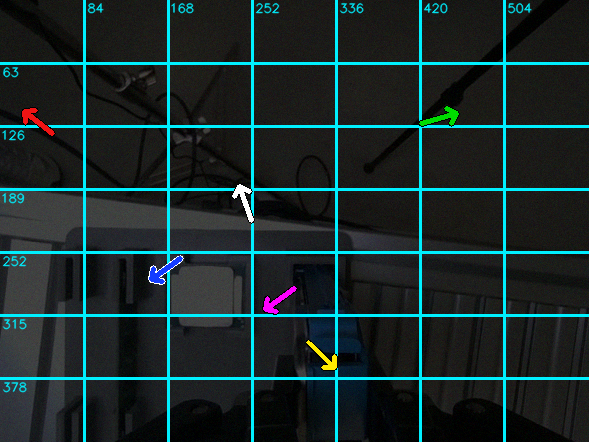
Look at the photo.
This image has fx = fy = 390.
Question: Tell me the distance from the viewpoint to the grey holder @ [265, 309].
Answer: About 28.2 centimeters

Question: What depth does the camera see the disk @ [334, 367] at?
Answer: About 11.4 centimeters

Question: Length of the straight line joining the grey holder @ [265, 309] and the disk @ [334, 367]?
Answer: About 17.2 centimeters

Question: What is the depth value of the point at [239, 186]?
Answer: About 107.7 centimeters

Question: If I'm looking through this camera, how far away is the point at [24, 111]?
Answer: About 112.6 centimeters

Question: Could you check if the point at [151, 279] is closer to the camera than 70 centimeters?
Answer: Yep

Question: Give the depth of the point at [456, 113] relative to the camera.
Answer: About 114.7 centimeters

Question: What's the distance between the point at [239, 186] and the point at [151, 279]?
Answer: About 80.8 centimeters

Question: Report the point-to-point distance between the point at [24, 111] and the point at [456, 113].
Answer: About 126.5 centimeters

